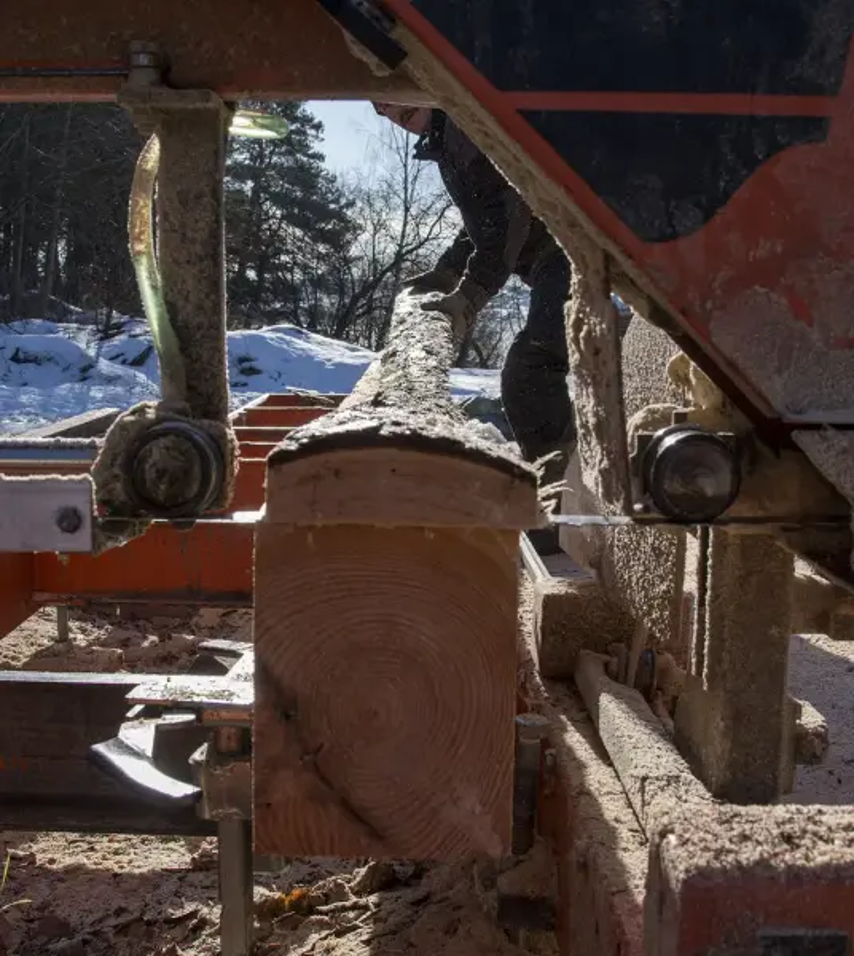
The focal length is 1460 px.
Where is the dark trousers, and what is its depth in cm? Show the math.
Location: (542, 370)
Edges: (547, 480), (548, 255)
Span in pixels = √((548 - 547)² + (480 - 255)²) = 225 px
Real span ≈ 75.0 cm
Distance = focal length × real span / span in pixels = 1460 × 75.0 / 225 = 486.7 cm
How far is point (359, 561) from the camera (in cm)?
225.6
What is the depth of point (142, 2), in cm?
271.9
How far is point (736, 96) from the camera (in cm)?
235.6
